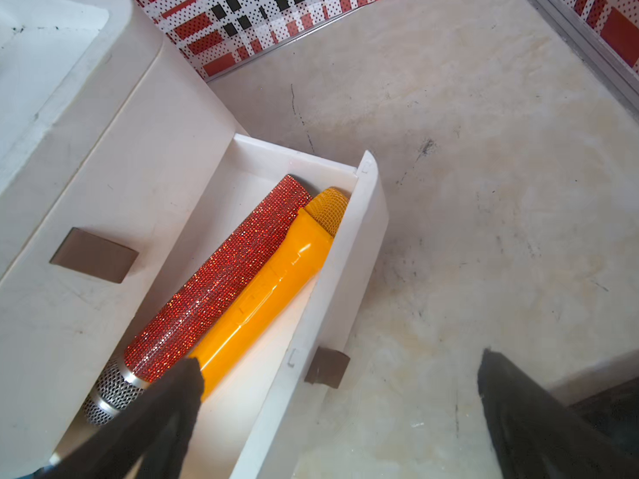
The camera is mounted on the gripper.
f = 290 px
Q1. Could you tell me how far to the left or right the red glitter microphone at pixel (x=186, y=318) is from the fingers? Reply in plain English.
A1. About 12.2 cm to the left.

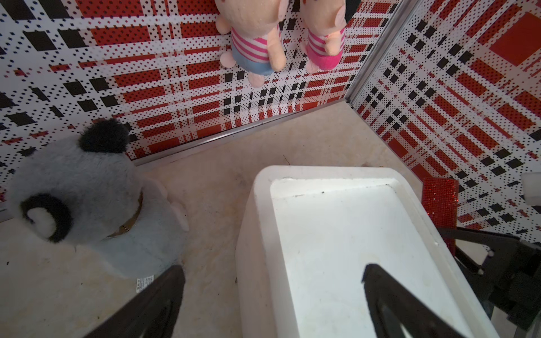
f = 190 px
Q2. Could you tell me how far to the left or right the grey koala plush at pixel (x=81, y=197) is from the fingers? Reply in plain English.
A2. About 19.1 cm to the left.

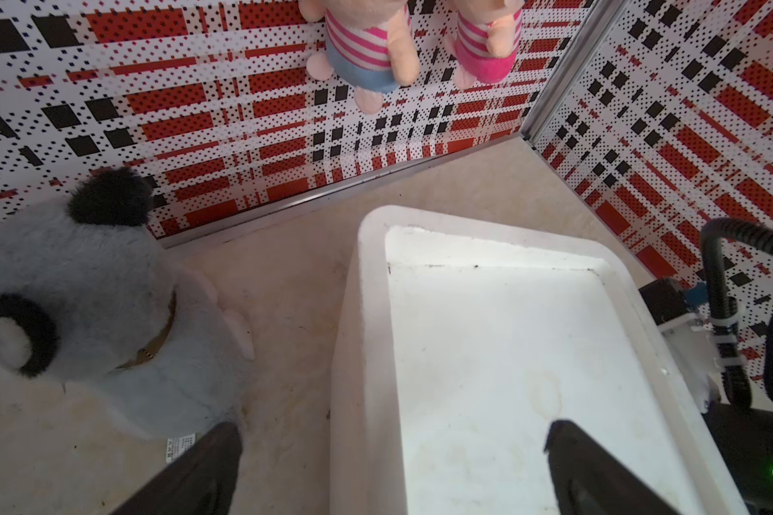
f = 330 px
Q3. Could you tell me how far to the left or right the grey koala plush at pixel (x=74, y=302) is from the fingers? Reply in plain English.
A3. About 18.8 cm to the left.

